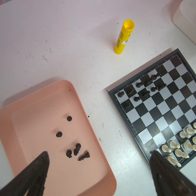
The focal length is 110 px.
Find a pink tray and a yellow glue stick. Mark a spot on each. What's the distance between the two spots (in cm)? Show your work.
Pink tray: at (9, 122), depth ≈ 27.2 cm
Yellow glue stick: at (123, 36), depth ≈ 26.0 cm
Difference in the image plane ≈ 34.1 cm
Depth difference = 27.2 - 26.0 = 1.2 cm
Total distance = √(difference in the image plane² + depth difference²) = √(34.1² + 1.2²) = 34.1 cm
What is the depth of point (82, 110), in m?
0.294
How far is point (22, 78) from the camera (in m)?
0.299
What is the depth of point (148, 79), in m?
0.296
